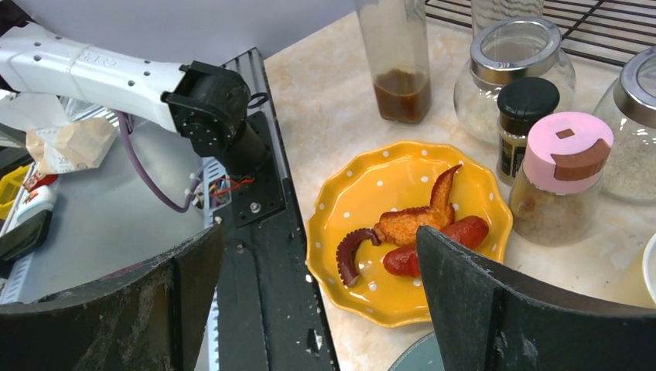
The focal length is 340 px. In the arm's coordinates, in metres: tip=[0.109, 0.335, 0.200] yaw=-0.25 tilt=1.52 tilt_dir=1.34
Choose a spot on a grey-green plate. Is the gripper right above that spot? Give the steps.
Grey-green plate: at (420, 355)
Spot straight below the gripper: (394, 328)
Error right in the image ≈ 0.017 m
Error up in the image ≈ -0.021 m
Image right, in the arm's axes = (cos(yaw), sin(yaw)) = (cos(-0.25), sin(-0.25)) = (0.969, -0.247)
Image up, in the arm's axes = (-sin(yaw), cos(yaw)) = (0.247, 0.969)
Move = error right × image right + error up × image up = 0.017 × (0.969, -0.247) + (-0.021) × (0.247, 0.969) = (0.011, -0.025) m
Target = tip + move = (0.109, 0.335) + (0.011, -0.025) = (0.120, 0.310) m
Length of the move = √(0.011² + (-0.025)²) = 0.027 m
Lined up (within 0.02 m)? 0.027 ≥ 0.02, so no
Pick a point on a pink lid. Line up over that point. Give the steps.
Pink lid: at (570, 137)
Spot straight below the gripper: (394, 328)
Error right in the image ≈ 0.144 m
Error up in the image ≈ 0.083 m
Image right, in the arm's axes = (cos(yaw), sin(yaw)) = (cos(-0.25), sin(-0.25)) = (0.969, -0.247)
Image up, in the arm's axes = (-sin(yaw), cos(yaw)) = (0.247, 0.969)
Move = error right × image right + error up × image up = 0.144 × (0.969, -0.247) + 0.083 × (0.247, 0.969) = (0.160, 0.045) m
Target = tip + move = (0.109, 0.335) + (0.160, 0.045) = (0.269, 0.380) m
Length of the move = √(0.160² + 0.045²) = 0.166 m
Already lined up (within 0.02 m)? 0.166 ≥ 0.02, so no
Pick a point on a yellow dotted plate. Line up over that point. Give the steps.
Yellow dotted plate: at (384, 183)
Spot straight below the gripper: (394, 328)
Error right in the image ≈ 0.005 m, after correcting for the viewing angle (in raw pixels, the point is left of the landing spot)
Error up in the image ≈ 0.154 m
Image right, in the arm's axes = (cos(yaw), sin(yaw)) = (cos(-0.25), sin(-0.25)) = (0.969, -0.247)
Image up, in the arm's axes = (-sin(yaw), cos(yaw)) = (0.247, 0.969)
Move = error right × image right + error up × image up = 0.005 × (0.969, -0.247) + 0.154 × (0.247, 0.969) = (0.043, 0.148) m
Target = tip + move = (0.109, 0.335) + (0.043, 0.148) = (0.152, 0.483) m
Length of the move = √(0.043² + 0.148²) = 0.154 m
Already lined up (within 0.02 m)? 0.154 ≥ 0.02, so no
